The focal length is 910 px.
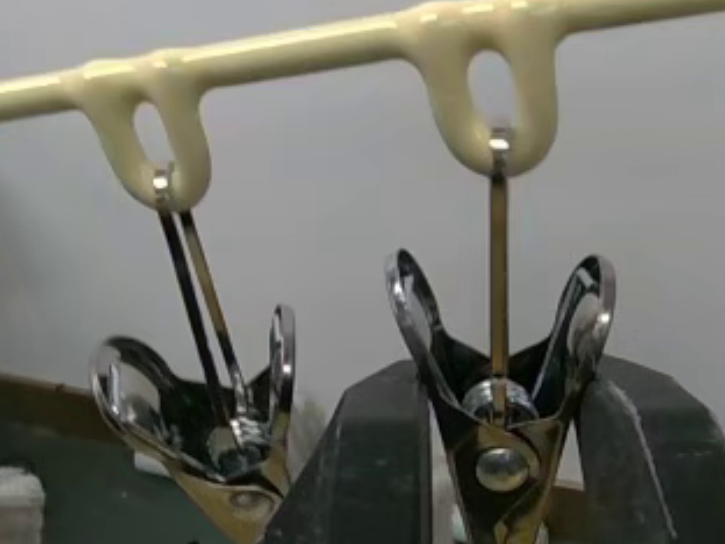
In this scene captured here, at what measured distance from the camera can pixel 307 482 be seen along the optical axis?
7.6 cm

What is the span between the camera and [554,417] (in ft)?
0.318

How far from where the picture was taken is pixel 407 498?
7.1 centimetres

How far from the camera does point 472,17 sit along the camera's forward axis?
96 mm

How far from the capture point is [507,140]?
0.092m

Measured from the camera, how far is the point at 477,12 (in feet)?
0.316

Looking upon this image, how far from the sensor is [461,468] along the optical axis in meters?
0.104

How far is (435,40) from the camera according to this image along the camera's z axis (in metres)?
0.097

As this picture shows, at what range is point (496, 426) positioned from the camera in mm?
98
